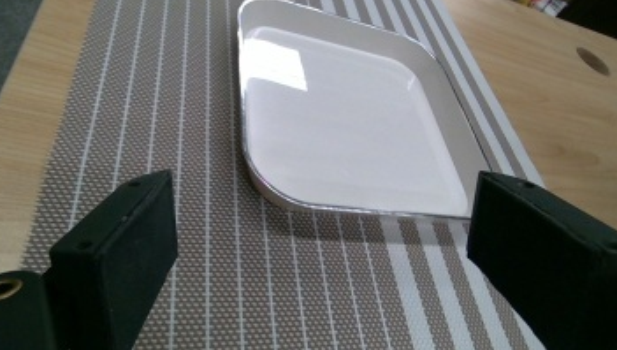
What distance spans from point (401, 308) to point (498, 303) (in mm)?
61

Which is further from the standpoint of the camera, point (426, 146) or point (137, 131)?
point (426, 146)

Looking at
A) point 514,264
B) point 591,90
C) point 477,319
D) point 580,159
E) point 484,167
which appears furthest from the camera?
point 591,90

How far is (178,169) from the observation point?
0.17m

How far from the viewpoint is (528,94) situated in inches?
13.89

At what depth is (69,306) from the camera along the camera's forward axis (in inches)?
2.50

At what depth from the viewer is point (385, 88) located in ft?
0.88

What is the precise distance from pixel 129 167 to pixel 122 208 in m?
0.10

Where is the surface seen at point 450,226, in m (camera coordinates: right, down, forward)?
(0.080, 0.029, 0.219)

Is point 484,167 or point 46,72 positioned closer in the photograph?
point 46,72

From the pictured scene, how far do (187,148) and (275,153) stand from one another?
44 mm

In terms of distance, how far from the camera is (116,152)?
16.2cm

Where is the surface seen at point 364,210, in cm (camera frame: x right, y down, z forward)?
(2.5, 1.6, 17.6)

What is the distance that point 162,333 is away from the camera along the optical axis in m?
0.13

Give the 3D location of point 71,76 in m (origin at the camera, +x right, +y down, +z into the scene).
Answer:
(-0.112, -0.046, 0.173)

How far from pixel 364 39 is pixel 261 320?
20.7 centimetres

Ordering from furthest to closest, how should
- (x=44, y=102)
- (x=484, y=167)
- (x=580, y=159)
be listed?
1. (x=580, y=159)
2. (x=484, y=167)
3. (x=44, y=102)

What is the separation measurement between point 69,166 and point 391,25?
0.884ft

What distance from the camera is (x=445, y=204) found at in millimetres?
226

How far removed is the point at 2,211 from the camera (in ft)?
0.43

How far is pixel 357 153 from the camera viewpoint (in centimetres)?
22.0

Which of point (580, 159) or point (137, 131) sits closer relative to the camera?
point (137, 131)

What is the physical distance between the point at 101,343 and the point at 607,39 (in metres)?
0.70
